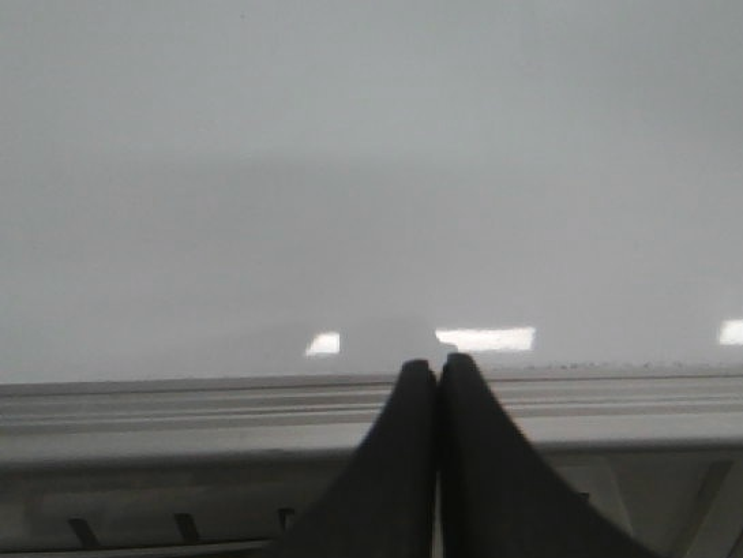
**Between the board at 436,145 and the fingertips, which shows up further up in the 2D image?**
the board at 436,145

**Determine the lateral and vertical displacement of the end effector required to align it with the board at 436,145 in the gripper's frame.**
0.001 metres left, then 0.026 metres up

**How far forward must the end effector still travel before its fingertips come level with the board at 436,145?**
0.086 metres

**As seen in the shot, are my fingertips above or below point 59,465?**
above

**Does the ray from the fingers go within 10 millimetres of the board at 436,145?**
no

